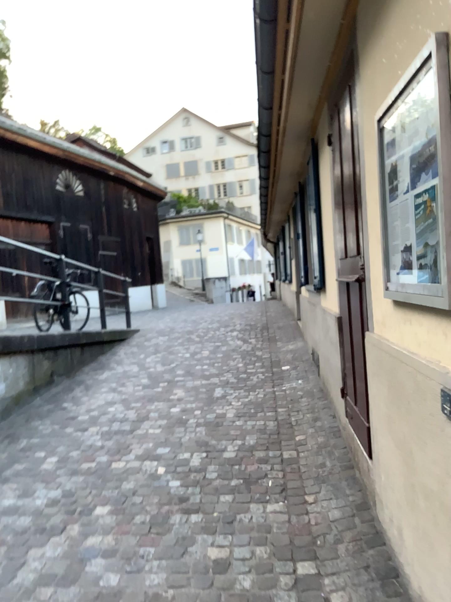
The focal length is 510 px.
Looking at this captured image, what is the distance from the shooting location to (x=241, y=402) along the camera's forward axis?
4703mm

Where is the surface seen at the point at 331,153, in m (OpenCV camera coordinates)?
(0.68, -0.90, 3.22)

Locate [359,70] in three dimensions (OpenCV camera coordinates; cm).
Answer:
(63, -105, 237)

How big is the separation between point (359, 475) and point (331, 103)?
88.0 inches

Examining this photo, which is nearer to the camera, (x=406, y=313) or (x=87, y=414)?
(x=406, y=313)

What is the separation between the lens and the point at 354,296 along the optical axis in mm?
3252

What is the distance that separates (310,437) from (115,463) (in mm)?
1399

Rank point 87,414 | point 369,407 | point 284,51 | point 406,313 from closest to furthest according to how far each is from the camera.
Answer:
point 406,313 < point 369,407 < point 284,51 < point 87,414

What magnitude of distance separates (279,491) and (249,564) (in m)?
0.67

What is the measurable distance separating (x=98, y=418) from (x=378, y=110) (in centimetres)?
349

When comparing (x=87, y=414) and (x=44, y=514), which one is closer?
(x=44, y=514)

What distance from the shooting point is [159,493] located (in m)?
3.02

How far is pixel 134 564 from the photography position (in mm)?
2367

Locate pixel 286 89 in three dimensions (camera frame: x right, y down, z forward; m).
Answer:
(0.42, -1.38, 3.40)

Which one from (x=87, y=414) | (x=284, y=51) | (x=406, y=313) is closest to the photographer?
(x=406, y=313)

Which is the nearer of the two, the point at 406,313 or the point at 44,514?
the point at 406,313

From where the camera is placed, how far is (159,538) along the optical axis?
2.56m

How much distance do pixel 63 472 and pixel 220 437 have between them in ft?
3.76

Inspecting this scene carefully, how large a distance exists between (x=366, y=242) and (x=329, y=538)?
4.71 ft

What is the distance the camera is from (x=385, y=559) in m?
2.19

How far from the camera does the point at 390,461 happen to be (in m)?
2.17

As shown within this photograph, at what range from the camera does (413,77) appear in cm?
152

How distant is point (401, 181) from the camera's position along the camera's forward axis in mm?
1705
